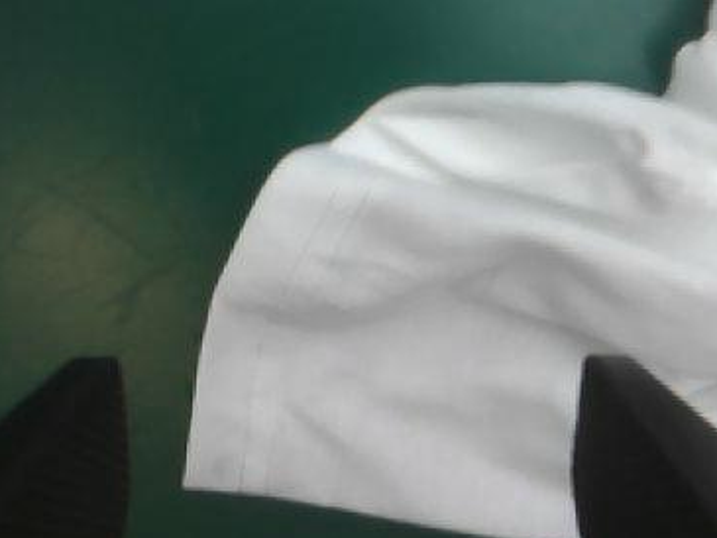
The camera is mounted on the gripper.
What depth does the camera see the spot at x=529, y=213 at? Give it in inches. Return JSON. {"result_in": 8}
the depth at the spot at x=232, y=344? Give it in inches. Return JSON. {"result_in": 9}
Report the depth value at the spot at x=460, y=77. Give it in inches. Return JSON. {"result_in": 8}
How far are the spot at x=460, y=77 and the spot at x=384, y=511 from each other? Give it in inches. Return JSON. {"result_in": 4}
